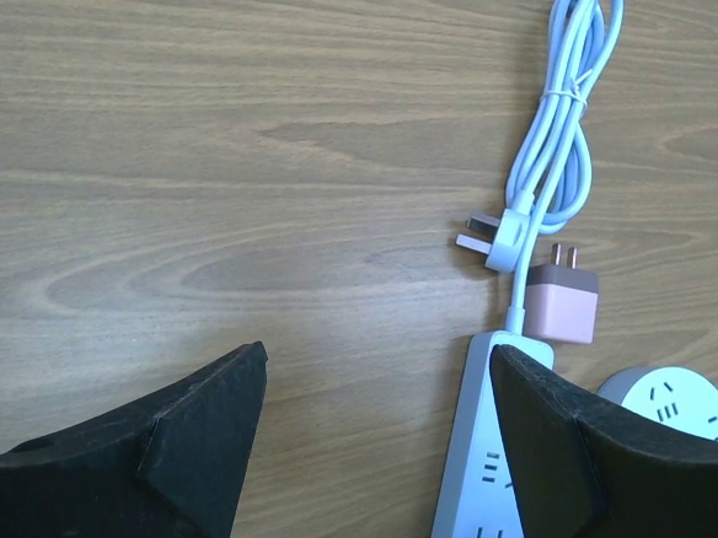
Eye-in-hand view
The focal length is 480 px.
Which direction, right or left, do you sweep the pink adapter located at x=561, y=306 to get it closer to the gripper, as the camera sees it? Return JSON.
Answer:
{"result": "left"}
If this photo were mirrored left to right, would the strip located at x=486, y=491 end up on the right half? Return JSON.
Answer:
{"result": "no"}
